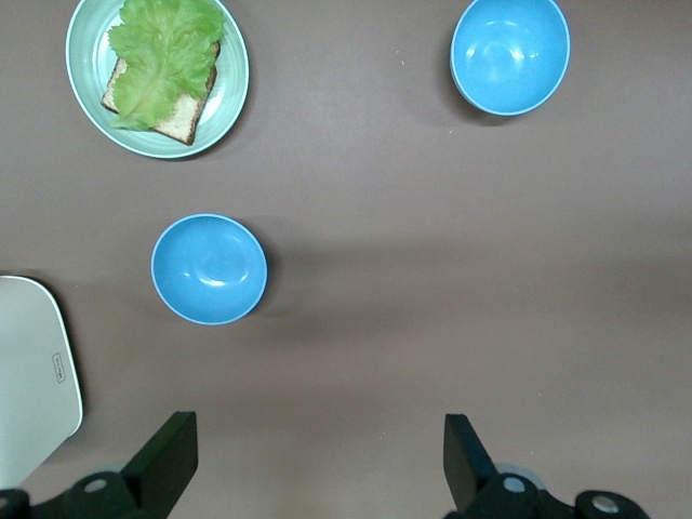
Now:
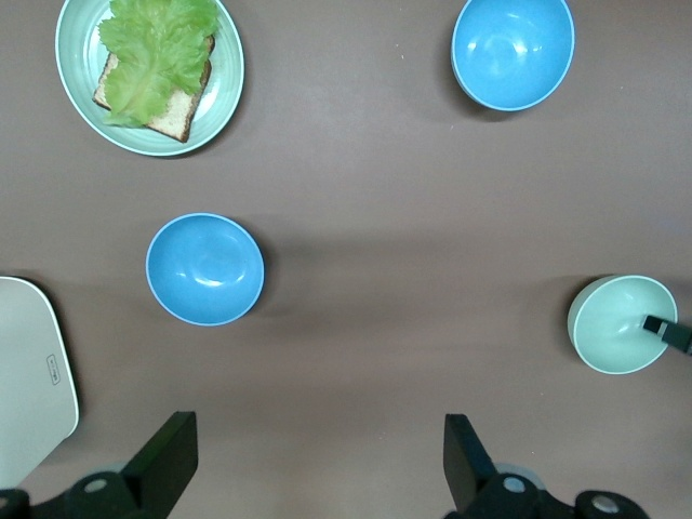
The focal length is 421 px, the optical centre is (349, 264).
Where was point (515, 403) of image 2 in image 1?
[513, 403]
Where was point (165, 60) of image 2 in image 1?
[172, 65]
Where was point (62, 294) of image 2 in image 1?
[68, 294]
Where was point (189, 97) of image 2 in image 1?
[195, 101]
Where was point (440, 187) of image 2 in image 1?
[440, 190]
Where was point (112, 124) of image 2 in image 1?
[120, 127]
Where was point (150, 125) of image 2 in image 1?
[157, 129]
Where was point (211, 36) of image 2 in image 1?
[217, 42]
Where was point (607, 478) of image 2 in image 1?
[604, 478]
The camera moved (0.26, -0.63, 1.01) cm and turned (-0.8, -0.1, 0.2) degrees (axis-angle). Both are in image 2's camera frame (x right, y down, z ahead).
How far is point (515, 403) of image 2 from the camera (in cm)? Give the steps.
Same point in image 1: (513, 403)
Lens distortion: small
With the camera's turn undone = (513, 403) rotated by (0.8, 0.1, -0.2) degrees = (514, 396)
Parallax in y = 396 − 403 = -7 px, too small to triangulate
Depth by eye ≈ 60.4 cm
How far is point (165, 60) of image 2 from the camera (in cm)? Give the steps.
Same point in image 1: (172, 65)
Lens distortion: small
With the camera's turn undone = (172, 65) rotated by (0.8, 0.1, -0.2) degrees = (171, 59)
Parallax in x = 171 − 165 = 6 px, too small to triangulate
Depth by eye ≈ 44.7 cm
